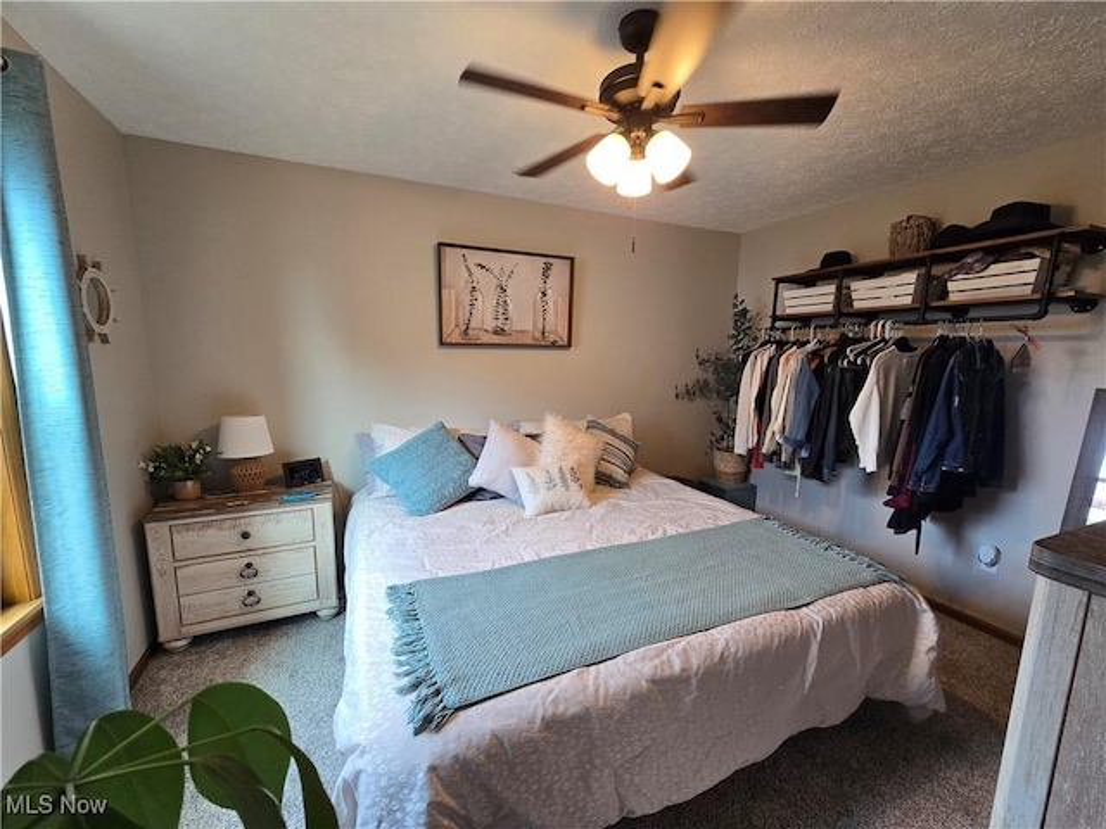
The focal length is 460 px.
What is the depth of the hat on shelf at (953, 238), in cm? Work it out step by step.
Edges: (930, 241), (971, 233)
True size ≈ 20.5 cm
Apparent size = √((971 - 930)² + (241 - 233)²) = 42 px
Distance from the camera = focal length × true size / apparent size = 460 × 20.5 / 42 = 224.5 cm
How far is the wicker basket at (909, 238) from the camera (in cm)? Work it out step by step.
Edges: (888, 229), (937, 229)
True size ≈ 25.9 cm
Apparent size = 937 - 888 = 49 px
Distance from the camera = focal length × true size / apparent size = 460 × 25.9 / 49 = 243.1 cm
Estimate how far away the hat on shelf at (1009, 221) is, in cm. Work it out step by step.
Edges: (972, 229), (1053, 215)
True size ≈ 36.1 cm
Apparent size = √((1053 - 972)² + (229 - 215)²) = 82 px
Distance from the camera = focal length × true size / apparent size = 460 × 36.1 / 82 = 202.5 cm
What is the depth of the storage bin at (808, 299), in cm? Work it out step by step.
Edges: (781, 302), (835, 297)
True size ≈ 35.0 cm
Apparent size = √((835 - 781)² + (302 - 297)²) = 54 px
Distance from the camera = focal length × true size / apparent size = 460 × 35.0 / 54 = 298.1 cm
